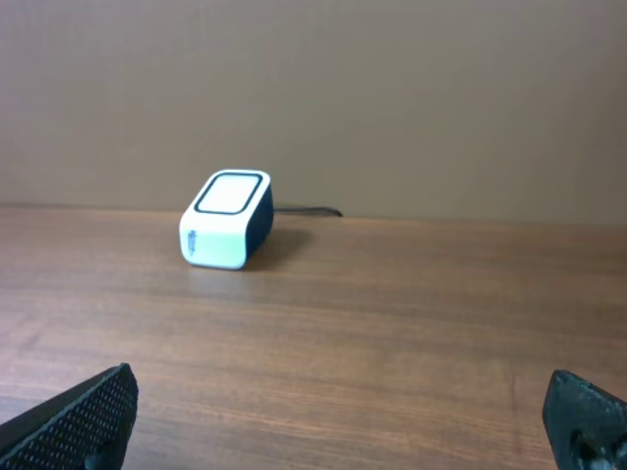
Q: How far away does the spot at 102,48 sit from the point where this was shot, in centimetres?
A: 61.3
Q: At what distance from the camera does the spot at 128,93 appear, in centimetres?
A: 63.4
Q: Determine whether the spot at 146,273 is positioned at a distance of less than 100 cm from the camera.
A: Yes
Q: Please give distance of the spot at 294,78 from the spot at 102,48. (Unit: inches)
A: 11.1
